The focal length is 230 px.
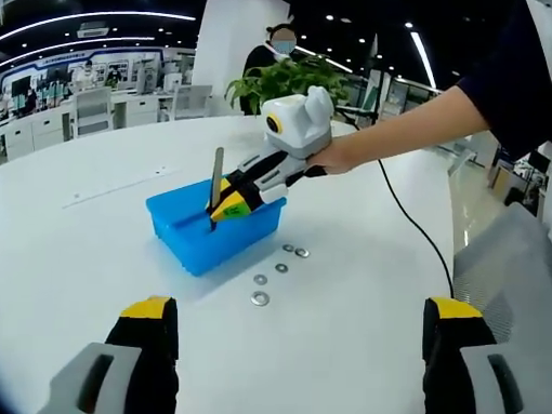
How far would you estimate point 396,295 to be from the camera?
0.25 meters

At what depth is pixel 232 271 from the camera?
0.26m

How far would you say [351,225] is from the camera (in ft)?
1.27

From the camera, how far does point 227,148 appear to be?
681 mm

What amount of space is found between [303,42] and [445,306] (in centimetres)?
570.0

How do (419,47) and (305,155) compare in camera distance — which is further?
(419,47)

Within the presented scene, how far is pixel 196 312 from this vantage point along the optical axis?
20.4 centimetres

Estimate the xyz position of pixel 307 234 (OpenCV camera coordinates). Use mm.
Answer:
(49, 42, 352)

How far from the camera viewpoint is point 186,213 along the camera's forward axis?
13.09 inches

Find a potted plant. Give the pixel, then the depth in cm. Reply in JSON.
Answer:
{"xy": [285, 80], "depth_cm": 63.5}

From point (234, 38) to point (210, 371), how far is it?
11.612ft

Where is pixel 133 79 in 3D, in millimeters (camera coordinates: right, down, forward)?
(-3745, -3159, 4327)

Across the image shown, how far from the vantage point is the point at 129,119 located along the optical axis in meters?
2.04

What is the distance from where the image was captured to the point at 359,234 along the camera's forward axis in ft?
1.21

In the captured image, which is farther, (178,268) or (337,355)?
(178,268)

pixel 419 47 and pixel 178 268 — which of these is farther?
pixel 419 47

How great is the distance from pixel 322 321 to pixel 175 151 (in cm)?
58.1

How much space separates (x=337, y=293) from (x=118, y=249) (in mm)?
289
